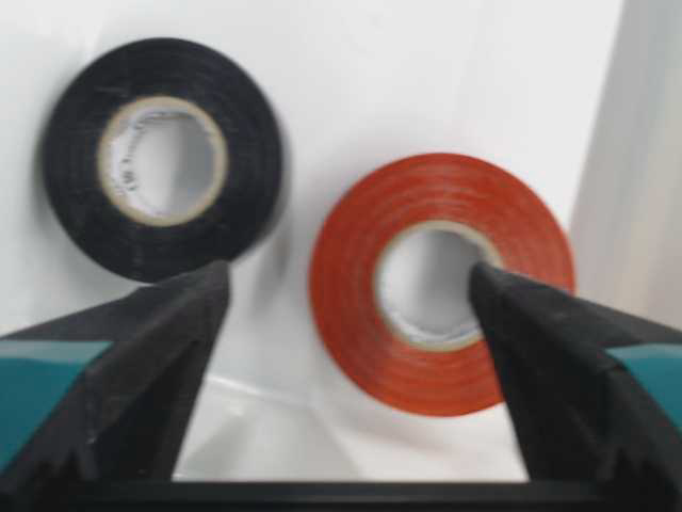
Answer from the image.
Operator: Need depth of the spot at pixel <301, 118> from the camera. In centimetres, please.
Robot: Roughly 20.9 cm.
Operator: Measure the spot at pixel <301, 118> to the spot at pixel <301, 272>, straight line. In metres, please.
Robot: Around 0.047 m.
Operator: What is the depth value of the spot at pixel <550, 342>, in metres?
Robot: The depth is 0.117 m.
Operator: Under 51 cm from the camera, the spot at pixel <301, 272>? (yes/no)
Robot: Yes.
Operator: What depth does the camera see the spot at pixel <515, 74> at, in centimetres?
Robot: I'd say 20.7 cm.
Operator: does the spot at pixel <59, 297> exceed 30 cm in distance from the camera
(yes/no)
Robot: No.
